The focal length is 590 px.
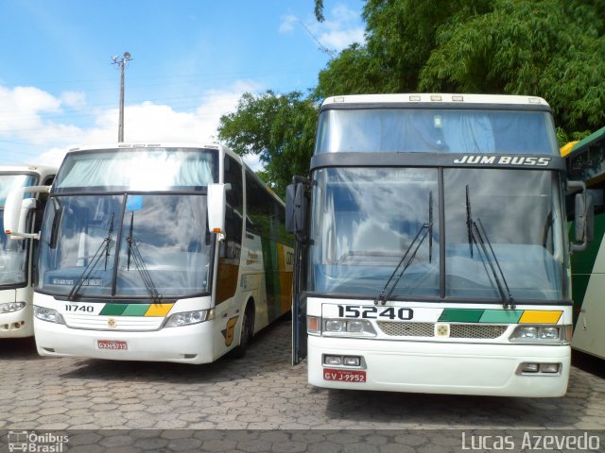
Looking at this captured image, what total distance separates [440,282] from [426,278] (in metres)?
0.12

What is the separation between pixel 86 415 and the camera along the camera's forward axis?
18.1 feet

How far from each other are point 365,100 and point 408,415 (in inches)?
125

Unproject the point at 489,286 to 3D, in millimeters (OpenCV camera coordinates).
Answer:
(1660, 534, 5211)

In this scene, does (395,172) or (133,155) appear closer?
(395,172)

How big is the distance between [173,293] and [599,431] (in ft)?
15.0

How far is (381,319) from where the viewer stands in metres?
5.23

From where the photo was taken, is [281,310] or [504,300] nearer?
[504,300]

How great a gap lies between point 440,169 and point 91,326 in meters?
4.32

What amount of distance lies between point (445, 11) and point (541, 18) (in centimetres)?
219

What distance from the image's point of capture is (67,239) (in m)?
7.19

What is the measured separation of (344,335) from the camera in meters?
5.29

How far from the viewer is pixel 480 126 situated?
579 centimetres

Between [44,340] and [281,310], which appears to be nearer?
[44,340]

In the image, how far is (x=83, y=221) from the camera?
7207 millimetres

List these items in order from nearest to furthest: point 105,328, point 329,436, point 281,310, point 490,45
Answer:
point 329,436, point 105,328, point 490,45, point 281,310

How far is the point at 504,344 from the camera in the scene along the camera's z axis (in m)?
5.10

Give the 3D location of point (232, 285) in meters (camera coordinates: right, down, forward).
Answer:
(-0.94, 0.79, 7.84)

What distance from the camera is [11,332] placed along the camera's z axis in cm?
833

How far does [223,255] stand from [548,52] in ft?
23.6

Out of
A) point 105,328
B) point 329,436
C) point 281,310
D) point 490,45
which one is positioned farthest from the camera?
point 281,310

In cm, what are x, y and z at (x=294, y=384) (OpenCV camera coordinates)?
(-10, 188, 695)

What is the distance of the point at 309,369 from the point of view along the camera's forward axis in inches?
212
